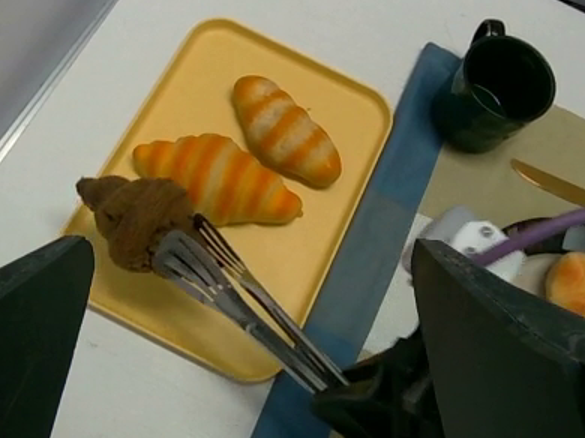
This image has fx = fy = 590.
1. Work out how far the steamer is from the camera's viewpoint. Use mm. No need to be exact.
steamer not visible
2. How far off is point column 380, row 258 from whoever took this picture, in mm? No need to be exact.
550
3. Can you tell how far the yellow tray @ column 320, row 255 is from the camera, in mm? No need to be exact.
542
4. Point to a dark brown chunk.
column 135, row 222
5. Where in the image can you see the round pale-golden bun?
column 582, row 282
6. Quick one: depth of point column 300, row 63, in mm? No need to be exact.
595
